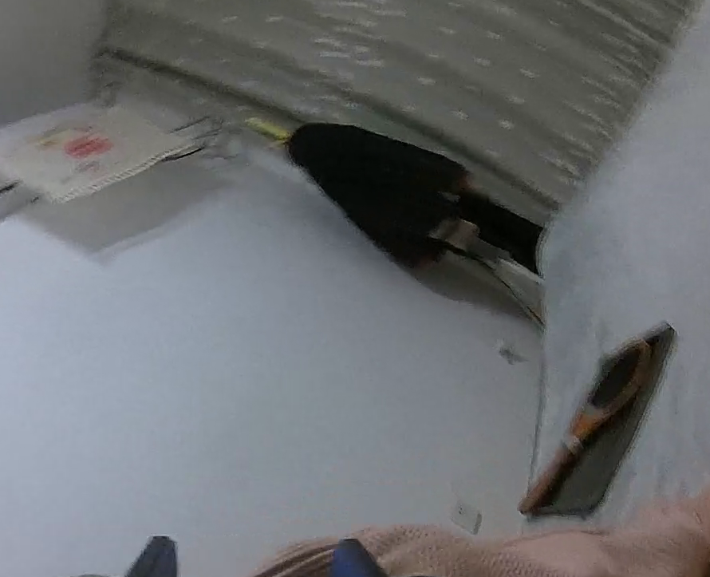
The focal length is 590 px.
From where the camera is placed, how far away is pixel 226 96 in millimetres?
2646

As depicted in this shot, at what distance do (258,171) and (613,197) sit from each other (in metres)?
1.883

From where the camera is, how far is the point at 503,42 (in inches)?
87.02

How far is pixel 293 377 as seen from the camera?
1684 millimetres

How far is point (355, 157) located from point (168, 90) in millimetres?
1045

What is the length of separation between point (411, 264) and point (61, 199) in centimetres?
136.7

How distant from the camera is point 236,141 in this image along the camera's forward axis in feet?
9.089

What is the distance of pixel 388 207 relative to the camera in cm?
233.9

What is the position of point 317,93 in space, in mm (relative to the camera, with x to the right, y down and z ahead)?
(-139, -866, 2532)

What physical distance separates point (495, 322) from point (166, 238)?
1.380 metres

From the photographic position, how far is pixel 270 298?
1955 millimetres

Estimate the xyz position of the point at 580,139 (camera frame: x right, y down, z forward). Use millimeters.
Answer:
(927, -637, 2264)

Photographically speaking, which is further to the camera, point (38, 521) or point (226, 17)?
point (226, 17)

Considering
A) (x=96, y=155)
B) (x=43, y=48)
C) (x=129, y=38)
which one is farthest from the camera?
(x=129, y=38)

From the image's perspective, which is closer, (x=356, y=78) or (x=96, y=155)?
(x=96, y=155)

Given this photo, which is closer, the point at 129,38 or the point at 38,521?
the point at 38,521

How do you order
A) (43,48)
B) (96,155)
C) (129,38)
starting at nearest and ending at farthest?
(96,155) < (43,48) < (129,38)

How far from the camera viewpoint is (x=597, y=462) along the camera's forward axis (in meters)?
0.622

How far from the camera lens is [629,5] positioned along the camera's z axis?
1936mm

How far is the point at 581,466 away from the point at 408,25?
2096 mm

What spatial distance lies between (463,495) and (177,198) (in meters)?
1.530

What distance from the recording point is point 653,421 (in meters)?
0.571

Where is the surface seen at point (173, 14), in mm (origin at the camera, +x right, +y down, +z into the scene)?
(-784, -1343, 2531)
